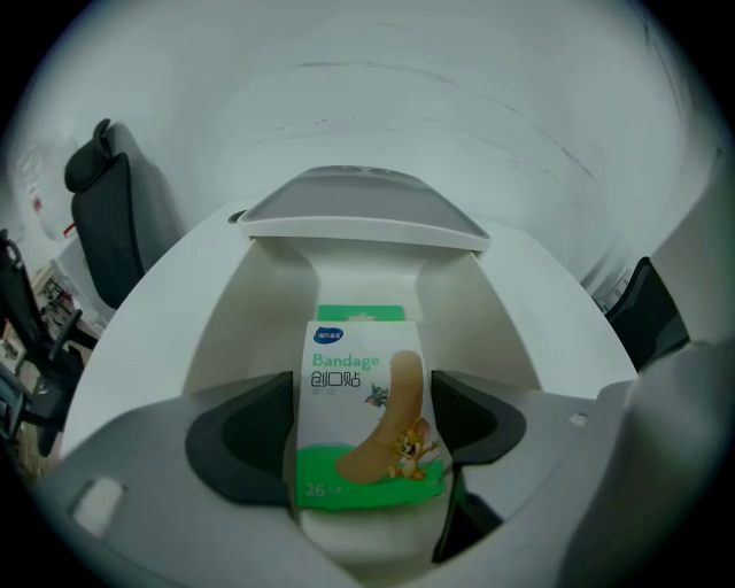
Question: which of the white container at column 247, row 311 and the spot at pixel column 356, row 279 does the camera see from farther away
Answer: spot at pixel column 356, row 279

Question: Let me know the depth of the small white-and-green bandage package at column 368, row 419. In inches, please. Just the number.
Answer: 3.2

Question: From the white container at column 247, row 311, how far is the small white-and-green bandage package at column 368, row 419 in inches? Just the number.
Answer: 4.0

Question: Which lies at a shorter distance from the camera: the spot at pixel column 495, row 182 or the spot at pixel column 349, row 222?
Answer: spot at pixel column 349, row 222

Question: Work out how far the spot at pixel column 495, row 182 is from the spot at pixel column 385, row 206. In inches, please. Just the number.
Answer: 18.1

